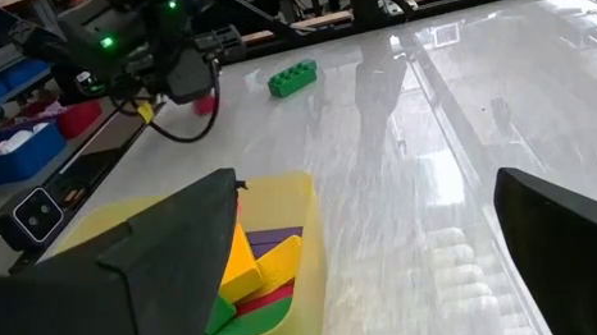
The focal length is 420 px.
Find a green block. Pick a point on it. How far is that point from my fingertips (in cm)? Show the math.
Where the fingertips would meet: pixel (363, 192), depth ≈ 10.9 cm
Green block: pixel (292, 78), depth ≈ 60.4 cm
Forward = object depth - fingertip depth = 60.4 - 10.9 = 49.5 cm
Right of the fingertips ≈ -5.4 cm
Down from the fingertips ≈ -7.8 cm
Distance = sqrt(forward^2 + right^2 + down^2) = sqrt(49.5^2 + (-5.4)^2 + (-7.8)^2) = 50.4 cm
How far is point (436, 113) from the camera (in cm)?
45.9
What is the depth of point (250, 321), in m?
0.236
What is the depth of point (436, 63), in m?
0.571
